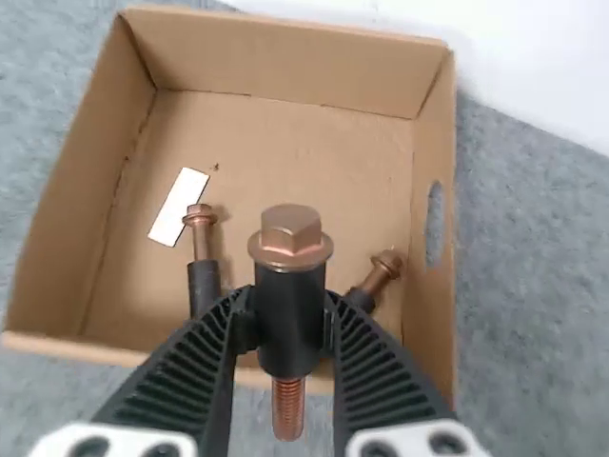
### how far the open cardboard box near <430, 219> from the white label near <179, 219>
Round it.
6 inches

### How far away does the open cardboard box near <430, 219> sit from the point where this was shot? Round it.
11 inches

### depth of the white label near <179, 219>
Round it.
10 inches

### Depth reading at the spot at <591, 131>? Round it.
12 inches

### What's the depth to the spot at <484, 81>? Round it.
12 inches

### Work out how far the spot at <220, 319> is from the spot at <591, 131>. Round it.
12 inches

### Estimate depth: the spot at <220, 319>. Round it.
4 inches

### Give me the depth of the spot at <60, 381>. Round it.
9 inches

